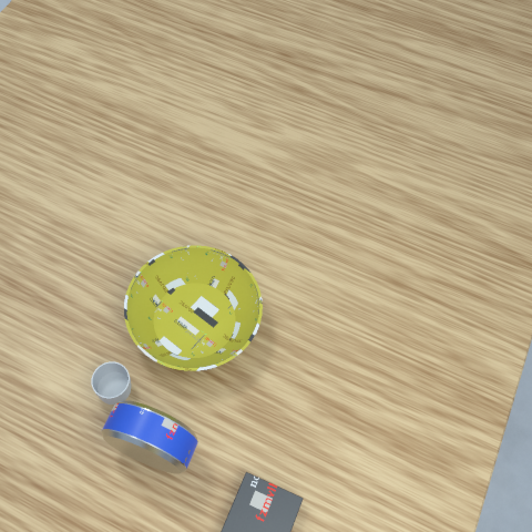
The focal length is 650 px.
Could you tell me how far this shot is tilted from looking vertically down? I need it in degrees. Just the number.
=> 29
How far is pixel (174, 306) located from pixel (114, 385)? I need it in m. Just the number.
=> 0.105
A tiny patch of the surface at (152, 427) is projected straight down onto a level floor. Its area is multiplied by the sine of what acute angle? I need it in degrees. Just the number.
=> 81
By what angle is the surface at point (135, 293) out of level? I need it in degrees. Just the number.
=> 60
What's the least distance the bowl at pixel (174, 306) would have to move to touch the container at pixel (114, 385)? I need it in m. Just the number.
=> 0.024
